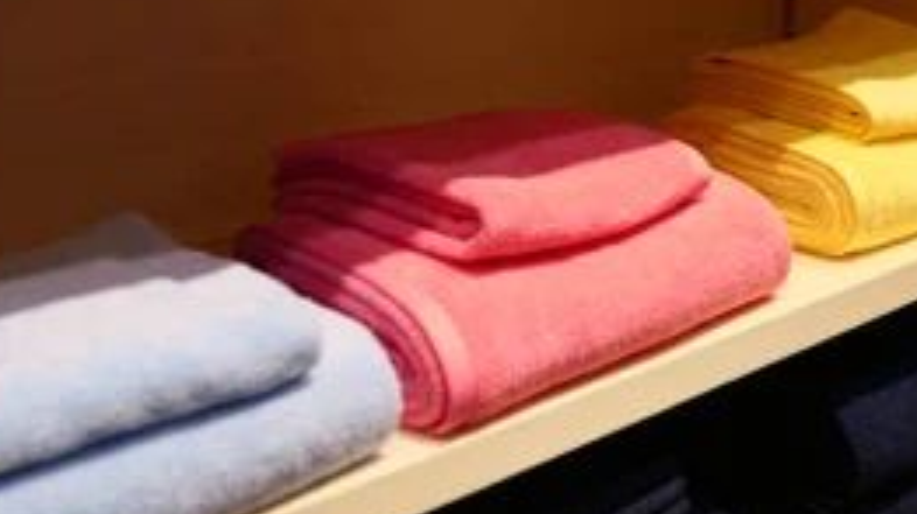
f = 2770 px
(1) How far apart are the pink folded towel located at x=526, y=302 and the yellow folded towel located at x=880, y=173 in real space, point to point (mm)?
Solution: 391 millimeters
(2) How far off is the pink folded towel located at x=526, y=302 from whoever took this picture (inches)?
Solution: 65.1 inches
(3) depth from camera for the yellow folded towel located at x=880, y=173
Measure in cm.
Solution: 195.9 centimeters
